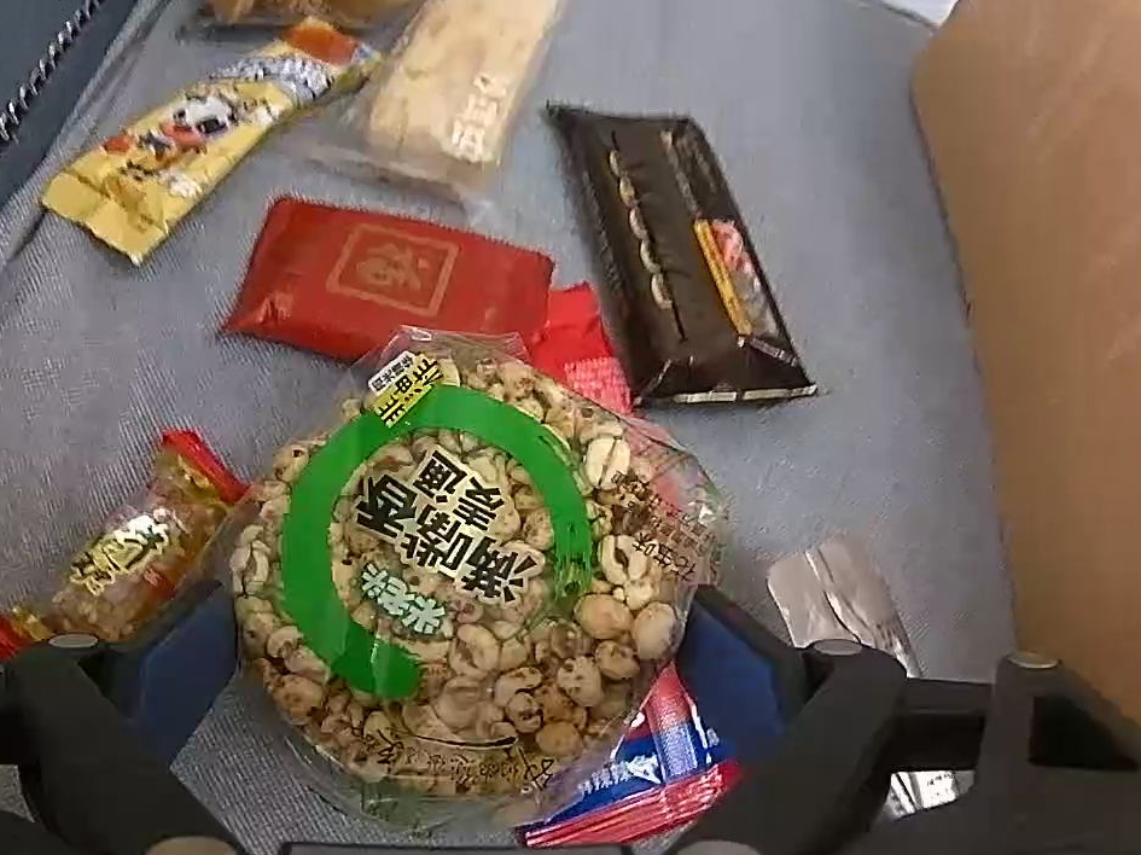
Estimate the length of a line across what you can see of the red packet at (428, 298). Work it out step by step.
Actual span ~ 7.9 cm
Endpoints: (249, 263), (544, 322)
Apparent span = sqrt((544 - 249)**2 + (322 - 263)**2) = 301 px
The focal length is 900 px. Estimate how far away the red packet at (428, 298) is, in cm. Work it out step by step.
Distance from the camera = focal length * actual span / apparent span = 900 * 7.9 / 301 = 23.6 cm
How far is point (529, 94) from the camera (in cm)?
29.2
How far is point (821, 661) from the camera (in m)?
0.095
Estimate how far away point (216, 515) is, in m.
0.192
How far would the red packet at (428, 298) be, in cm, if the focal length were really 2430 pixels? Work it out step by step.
Distance from the camera = focal length * actual span / apparent span = 2430 * 7.9 / 301 = 63.8 cm
